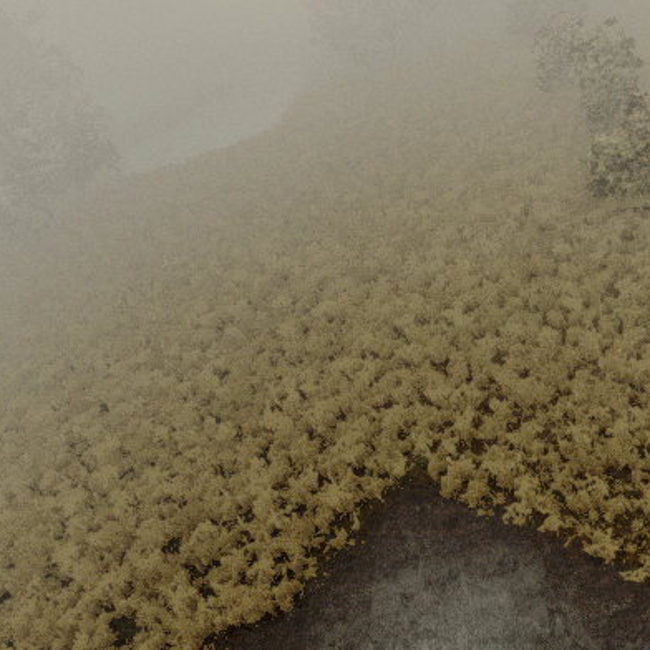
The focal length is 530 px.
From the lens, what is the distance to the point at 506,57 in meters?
32.1

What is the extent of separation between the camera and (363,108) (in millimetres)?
33499

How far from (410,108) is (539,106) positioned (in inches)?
373

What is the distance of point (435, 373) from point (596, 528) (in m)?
4.78

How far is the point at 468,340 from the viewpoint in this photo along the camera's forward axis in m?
12.6

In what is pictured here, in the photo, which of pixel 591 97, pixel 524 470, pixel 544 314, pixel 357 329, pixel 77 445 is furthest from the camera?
pixel 591 97

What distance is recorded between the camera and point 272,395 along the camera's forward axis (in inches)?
559

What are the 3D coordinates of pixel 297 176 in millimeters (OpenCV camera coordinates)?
(-1358, -7915, 27871)

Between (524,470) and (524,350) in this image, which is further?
(524,350)

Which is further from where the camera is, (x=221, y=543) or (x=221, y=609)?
(x=221, y=543)

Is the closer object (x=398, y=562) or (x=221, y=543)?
(x=398, y=562)

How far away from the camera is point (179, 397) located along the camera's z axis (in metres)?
15.9

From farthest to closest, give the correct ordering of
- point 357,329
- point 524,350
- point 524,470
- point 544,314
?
point 357,329 → point 544,314 → point 524,350 → point 524,470

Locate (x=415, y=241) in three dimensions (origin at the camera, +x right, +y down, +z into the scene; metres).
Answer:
(3.13, -2.89, 17.74)

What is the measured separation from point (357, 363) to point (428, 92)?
24.9 metres

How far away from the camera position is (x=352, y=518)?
10.5m

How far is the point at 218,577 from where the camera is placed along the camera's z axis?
10.4 metres

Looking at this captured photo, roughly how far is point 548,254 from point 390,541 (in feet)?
30.3

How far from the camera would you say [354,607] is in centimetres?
915

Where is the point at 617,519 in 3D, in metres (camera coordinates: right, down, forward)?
(4.73, 3.12, 8.33)

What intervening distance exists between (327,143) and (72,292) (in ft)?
52.5
